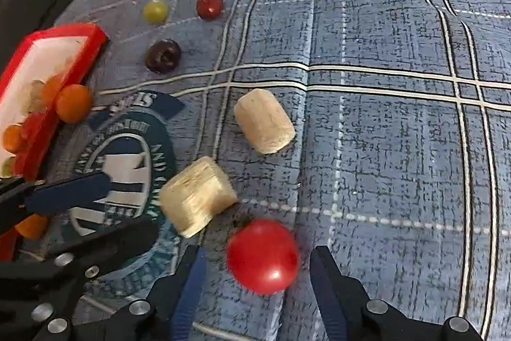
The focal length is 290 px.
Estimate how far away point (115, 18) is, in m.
0.273
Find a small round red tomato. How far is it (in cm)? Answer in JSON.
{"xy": [262, 262], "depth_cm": 11.5}
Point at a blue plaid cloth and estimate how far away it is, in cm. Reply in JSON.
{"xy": [412, 117], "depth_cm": 13.6}
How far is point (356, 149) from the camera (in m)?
0.142
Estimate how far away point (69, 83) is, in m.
0.223
